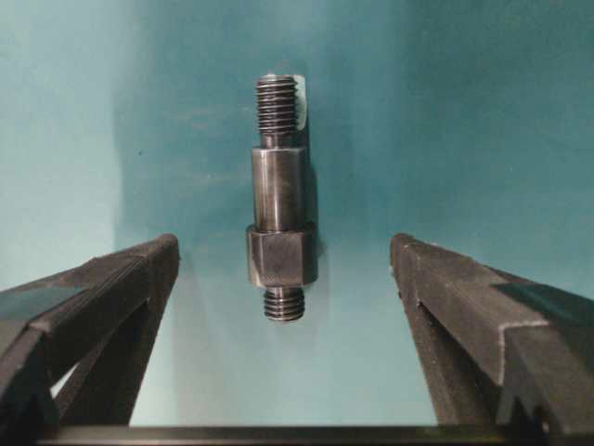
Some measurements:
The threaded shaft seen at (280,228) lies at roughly 0.163 metres from the camera.
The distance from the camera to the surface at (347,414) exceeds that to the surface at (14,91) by 0.030 metres.
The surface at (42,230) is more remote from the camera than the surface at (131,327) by 0.043 metres.
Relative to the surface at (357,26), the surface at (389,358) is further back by 0.025 metres.
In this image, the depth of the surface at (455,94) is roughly 0.169 metres.
